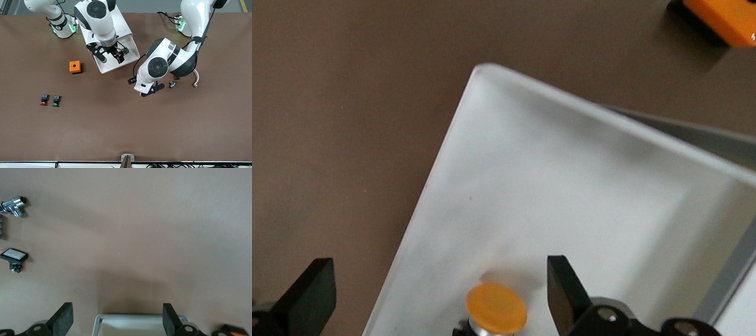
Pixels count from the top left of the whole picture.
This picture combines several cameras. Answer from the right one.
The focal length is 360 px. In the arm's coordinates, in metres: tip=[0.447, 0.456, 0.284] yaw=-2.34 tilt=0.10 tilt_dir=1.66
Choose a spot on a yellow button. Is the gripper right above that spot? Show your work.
Yellow button: at (496, 311)
Going straight down, the gripper lands at: (454, 206)
Error right in the image ≈ 0.027 m
Error up in the image ≈ -0.057 m
Image right, in the arm's axes = (cos(yaw), sin(yaw)) = (cos(-2.34), sin(-2.34)) = (-0.696, -0.718)
Image up, in the arm's axes = (-sin(yaw), cos(yaw)) = (0.718, -0.696)
Move = error right * image right + error up * image up = 0.027 * (-0.696, -0.718) + (-0.057) * (0.718, -0.696) = (-0.060, 0.020) m
Target = tip + move = (0.447, 0.456) + (-0.060, 0.020) = (0.387, 0.476) m
Length of the move = sqrt((-0.060)^2 + 0.020^2) = 0.063 m
Lined up (within 0.02 m)? 0.063 >= 0.02, so no
